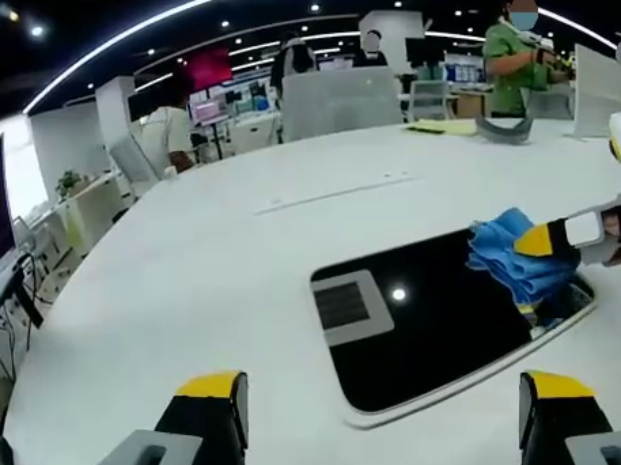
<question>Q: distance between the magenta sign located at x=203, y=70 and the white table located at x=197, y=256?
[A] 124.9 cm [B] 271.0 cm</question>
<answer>B</answer>
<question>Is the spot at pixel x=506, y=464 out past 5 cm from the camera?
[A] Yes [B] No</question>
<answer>A</answer>
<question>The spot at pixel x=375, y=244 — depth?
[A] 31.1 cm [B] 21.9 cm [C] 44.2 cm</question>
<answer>A</answer>
